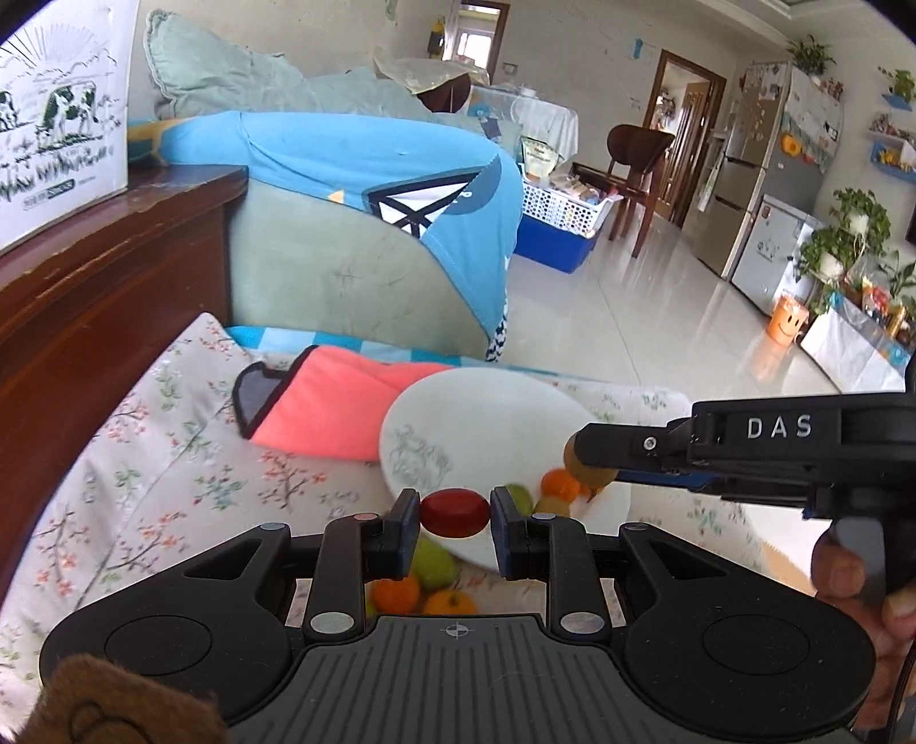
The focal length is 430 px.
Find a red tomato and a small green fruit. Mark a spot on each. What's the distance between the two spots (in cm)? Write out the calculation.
Red tomato: pixel (450, 513), depth ~ 13.6 cm
Small green fruit: pixel (434, 566), depth ~ 23.4 cm
Difference across the image ~ 6.2 cm
Depth difference = 23.4 - 13.6 = 9.8 cm
Total distance = sqrt(difference across the image**2 + depth difference**2) = sqrt(6.2**2 + 9.8**2) = 11.6 cm
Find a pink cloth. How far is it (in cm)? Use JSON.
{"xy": [335, 401], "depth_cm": 33.1}
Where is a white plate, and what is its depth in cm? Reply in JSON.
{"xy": [478, 430], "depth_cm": 36.1}
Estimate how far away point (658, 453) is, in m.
0.140
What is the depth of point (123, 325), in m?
0.260
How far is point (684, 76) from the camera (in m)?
3.287
